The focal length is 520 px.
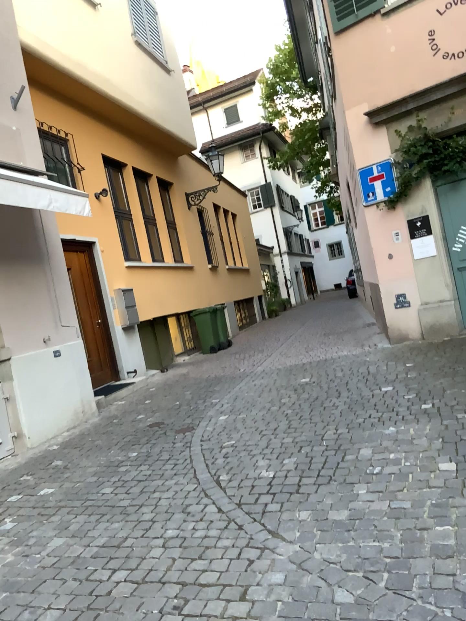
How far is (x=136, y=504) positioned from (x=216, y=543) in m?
0.90

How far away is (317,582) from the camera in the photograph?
227cm

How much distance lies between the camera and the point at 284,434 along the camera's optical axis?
14.4 feet

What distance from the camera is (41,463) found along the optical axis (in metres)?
4.73

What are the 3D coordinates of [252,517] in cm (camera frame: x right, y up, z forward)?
(12, -124, 301)

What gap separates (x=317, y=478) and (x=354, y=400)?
5.56 ft

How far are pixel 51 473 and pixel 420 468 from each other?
299cm

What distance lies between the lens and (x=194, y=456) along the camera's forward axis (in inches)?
169

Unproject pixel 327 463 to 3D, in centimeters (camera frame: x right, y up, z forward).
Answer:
(66, -110, 356)

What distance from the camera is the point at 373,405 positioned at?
4.65 metres

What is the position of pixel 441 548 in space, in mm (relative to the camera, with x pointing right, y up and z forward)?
(954, -1112, 2350)

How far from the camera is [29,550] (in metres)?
3.03

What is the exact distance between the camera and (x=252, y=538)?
276 cm

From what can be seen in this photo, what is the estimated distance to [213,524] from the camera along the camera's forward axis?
3.01m

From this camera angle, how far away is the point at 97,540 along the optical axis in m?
3.02
